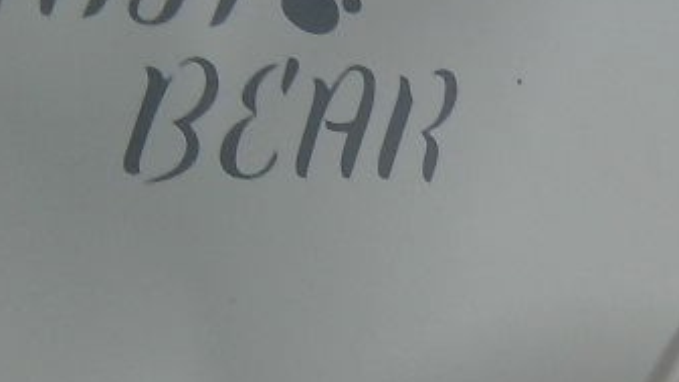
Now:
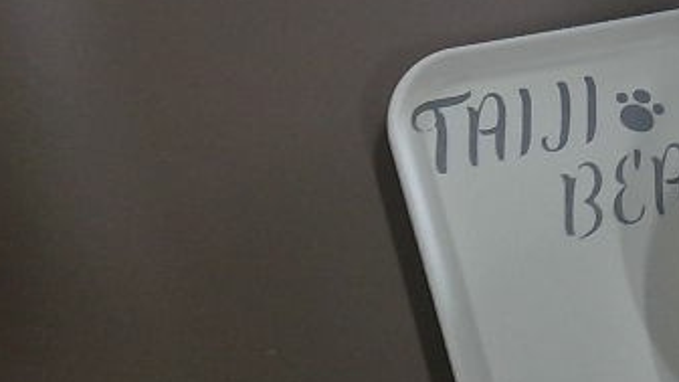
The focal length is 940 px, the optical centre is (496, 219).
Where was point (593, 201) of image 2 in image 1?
[189, 124]
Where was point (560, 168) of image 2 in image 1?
[149, 56]
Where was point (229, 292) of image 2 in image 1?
out of view
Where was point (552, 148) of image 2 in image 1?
[146, 19]
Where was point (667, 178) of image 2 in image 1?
[331, 120]
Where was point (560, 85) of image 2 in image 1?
out of view
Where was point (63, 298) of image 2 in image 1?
out of view
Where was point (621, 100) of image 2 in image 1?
out of view
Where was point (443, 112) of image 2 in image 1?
out of view
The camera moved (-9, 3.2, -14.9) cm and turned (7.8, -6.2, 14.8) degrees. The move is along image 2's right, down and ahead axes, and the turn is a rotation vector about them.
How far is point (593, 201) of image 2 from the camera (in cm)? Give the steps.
Same point in image 1: (189, 124)
Lens distortion: small
With the camera's turn undone = (189, 124) rotated by (-7.8, 6.2, -14.8) degrees = (300, 318)
Disparity in x = 300 - 593 = -293 px
Pixels from centre = 300 - 496 = -196 px
Depth = (focal length * move right - pixels from centre * move ahead) / disparity = (940 * (-9) - (-196) * (-14.9)) / (-293) = (-8460 - 2920.4) / (-293) = -11380.4 / (-293) = 38.8 cm
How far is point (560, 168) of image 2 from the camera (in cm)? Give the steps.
Same point in image 1: (149, 56)
Lens distortion: small
With the camera's turn undone = (149, 56) rotated by (-7.8, 6.2, -14.8) degrees = (249, 265)
Disparity in x = 249 - 560 = -311 px
Pixels from centre = 249 - 496 = -247 px
Depth = (focal length * move right - pixels from centre * move ahead) / disparity = (940 * (-9) - (-247) * (-14.9)) / (-311) = (-8460 - 3680.3) / (-311) = -12140.3 / (-311) = 39.0 cm
